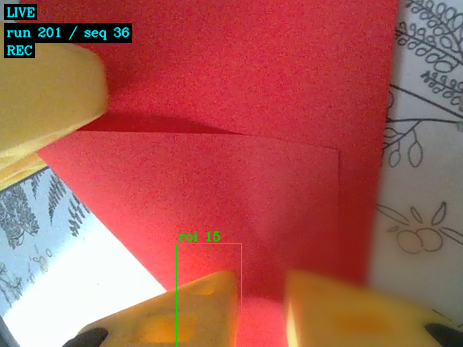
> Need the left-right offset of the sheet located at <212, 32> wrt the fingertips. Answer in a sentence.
The lateral move that lines the hand up with the sheet located at <212, 32> is 0.013 m left.
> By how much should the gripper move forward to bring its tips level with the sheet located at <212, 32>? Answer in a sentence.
Along the gripper's pointing direction, the sheet located at <212, 32> lies ahead of the fingertips by 0.021 m.
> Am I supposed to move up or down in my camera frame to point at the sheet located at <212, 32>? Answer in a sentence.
Pointing the TCP at the sheet located at <212, 32> means moving it in the image up.
